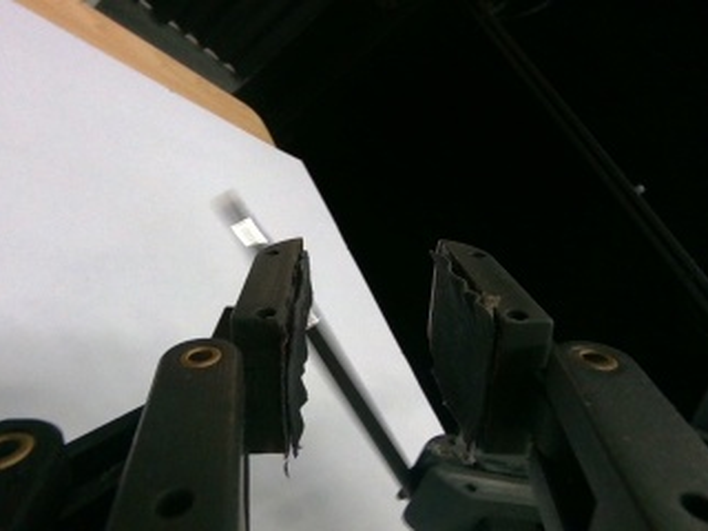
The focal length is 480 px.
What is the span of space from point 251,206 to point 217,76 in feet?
6.723

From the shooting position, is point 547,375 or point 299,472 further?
point 299,472

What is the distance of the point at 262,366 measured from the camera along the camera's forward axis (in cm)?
7.4

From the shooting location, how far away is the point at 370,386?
389 mm

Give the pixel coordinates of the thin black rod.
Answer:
(359, 403)

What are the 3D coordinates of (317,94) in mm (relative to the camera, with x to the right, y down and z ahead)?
(-104, -481, 1345)

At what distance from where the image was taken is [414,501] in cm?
13.9

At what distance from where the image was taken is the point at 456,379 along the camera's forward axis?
0.092 meters

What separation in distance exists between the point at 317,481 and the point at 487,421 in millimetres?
216

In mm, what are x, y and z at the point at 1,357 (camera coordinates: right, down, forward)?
(-125, 33, 162)

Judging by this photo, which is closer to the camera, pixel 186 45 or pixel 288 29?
pixel 186 45

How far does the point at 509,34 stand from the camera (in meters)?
1.185

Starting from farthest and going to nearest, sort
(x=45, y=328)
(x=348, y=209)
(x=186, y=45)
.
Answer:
1. (x=186, y=45)
2. (x=348, y=209)
3. (x=45, y=328)

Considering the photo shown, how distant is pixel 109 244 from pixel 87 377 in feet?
0.251

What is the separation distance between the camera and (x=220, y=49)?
222.6 centimetres

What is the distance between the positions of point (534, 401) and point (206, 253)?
0.845ft

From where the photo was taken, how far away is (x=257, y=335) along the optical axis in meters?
0.074

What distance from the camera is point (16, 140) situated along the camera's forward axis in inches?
8.76
